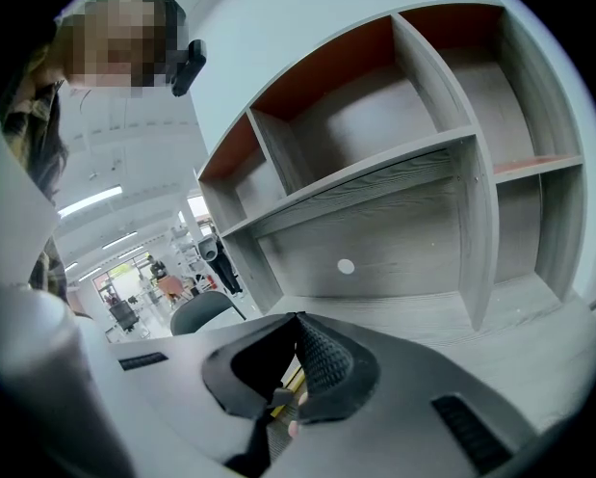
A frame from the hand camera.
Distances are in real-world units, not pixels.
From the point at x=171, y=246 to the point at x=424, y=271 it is 4639 mm.
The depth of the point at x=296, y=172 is 301 mm.
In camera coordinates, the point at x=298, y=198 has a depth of 255 mm.
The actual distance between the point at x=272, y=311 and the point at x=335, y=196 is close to 467 mm.
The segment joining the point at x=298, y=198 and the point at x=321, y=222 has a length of 153 mm.
